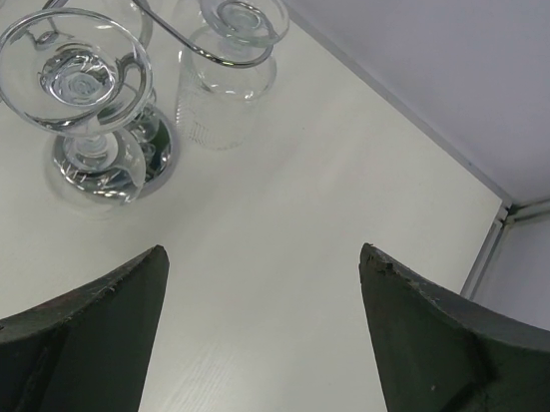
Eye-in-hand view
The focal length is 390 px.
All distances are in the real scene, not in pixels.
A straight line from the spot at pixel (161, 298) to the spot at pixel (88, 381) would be 57 millimetres long.
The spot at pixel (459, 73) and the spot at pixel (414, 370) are 610 millimetres apart.
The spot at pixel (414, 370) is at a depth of 93 millimetres.
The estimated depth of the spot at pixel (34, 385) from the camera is 65 millimetres.
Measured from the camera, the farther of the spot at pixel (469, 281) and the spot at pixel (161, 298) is the spot at pixel (469, 281).
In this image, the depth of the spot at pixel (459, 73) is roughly 593 millimetres.
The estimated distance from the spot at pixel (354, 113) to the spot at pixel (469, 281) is 336 millimetres.
